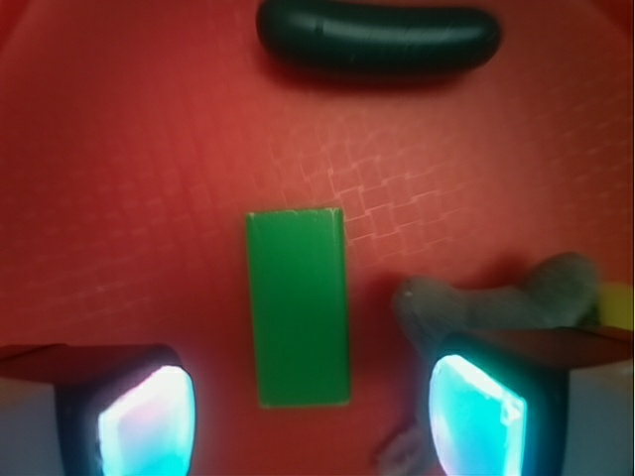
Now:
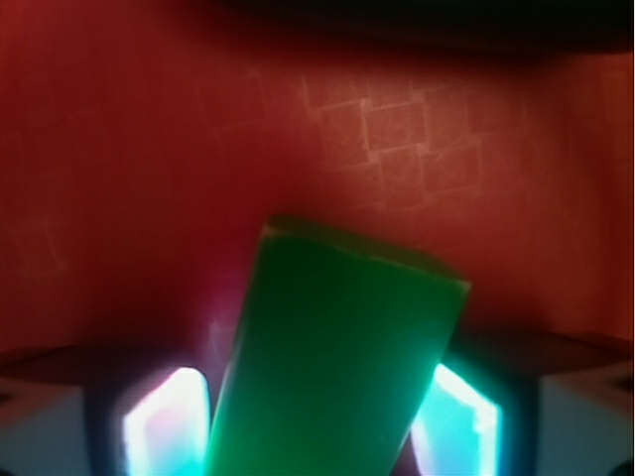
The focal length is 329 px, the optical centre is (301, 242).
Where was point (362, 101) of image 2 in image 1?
[345, 138]
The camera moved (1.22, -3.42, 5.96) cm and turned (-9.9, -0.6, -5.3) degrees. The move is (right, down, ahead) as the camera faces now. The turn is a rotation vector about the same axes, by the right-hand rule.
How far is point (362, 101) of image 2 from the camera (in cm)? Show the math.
Match in image 1: (345, 138)
Lens distortion: small
Without the rotation = (345, 138) rotated by (9.9, 0.6, 5.3) degrees = (365, 76)
Shift in y = 76 - 101 = -25 px
Pixels from centre = 76 - 242 = -166 px
Depth = (focal length * move down - pixels from centre * move ahead) / shift = (329 * (-3.42) - (-166) * 5.96) / (-25) = (-1125.18 - (-989.36)) / (-25) = -135.82 / (-25) = 5.4 cm
